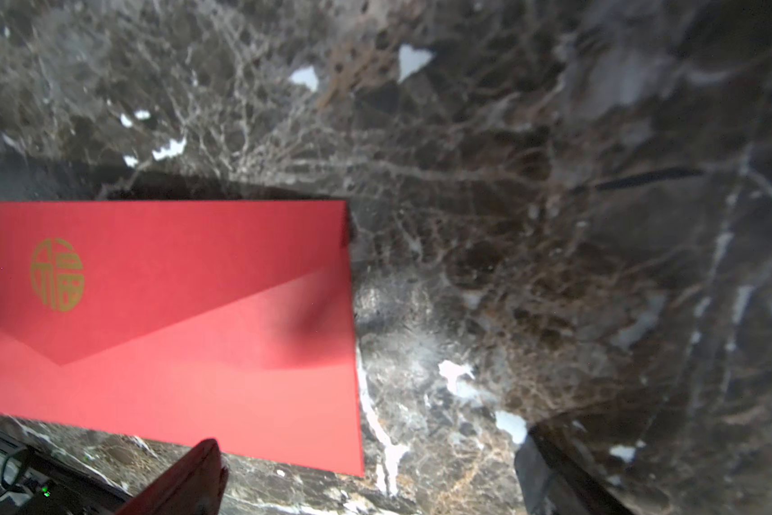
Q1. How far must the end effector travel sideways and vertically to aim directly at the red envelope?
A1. left: 7.6 centimetres, up: 2.6 centimetres

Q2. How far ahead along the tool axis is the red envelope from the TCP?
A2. about 2.8 centimetres

